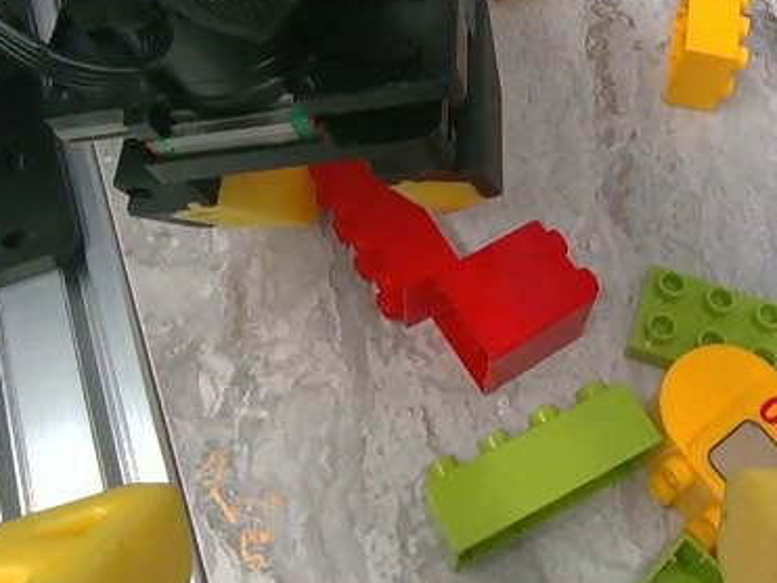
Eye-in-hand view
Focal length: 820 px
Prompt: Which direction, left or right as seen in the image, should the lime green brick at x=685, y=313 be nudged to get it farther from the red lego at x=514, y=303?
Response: right

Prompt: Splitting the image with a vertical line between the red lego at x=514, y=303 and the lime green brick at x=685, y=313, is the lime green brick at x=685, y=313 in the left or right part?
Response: right

